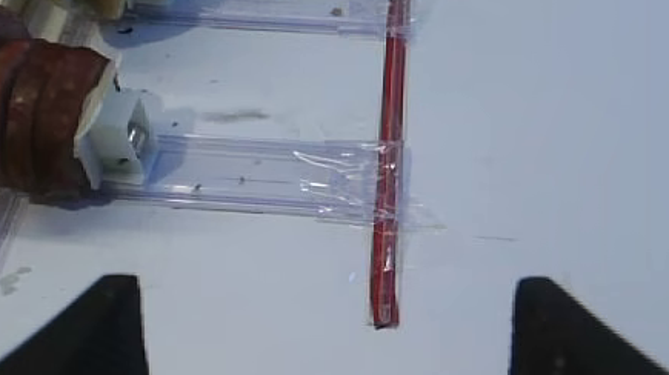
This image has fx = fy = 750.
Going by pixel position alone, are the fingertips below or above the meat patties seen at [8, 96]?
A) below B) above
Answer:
A
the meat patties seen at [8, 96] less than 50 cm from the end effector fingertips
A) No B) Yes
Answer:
B
